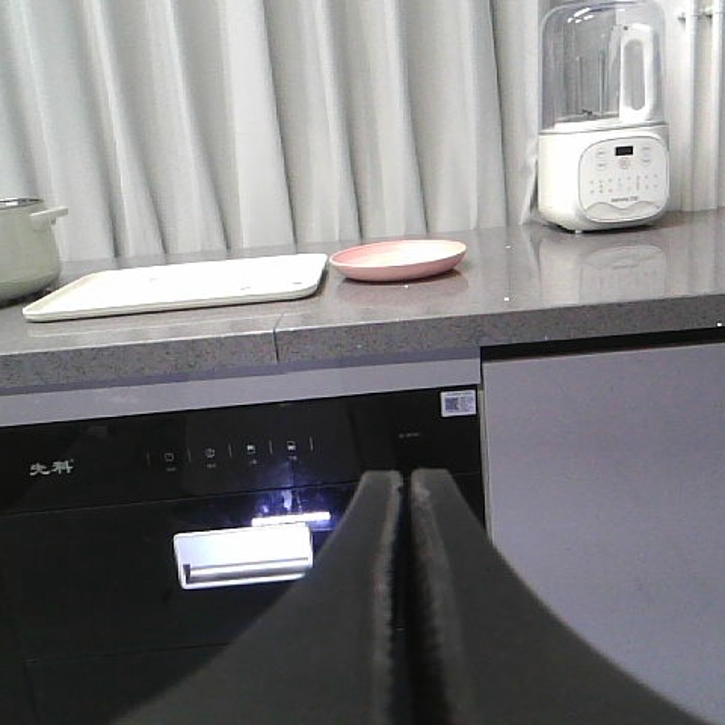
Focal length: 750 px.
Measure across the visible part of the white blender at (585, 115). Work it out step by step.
Physical size ≈ 22.2 cm
Opposite edges: (541, 115), (662, 115)
Size in pixels = 662 − 541 = 121 px
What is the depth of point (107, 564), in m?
0.929
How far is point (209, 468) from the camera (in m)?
0.896
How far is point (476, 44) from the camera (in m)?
1.355
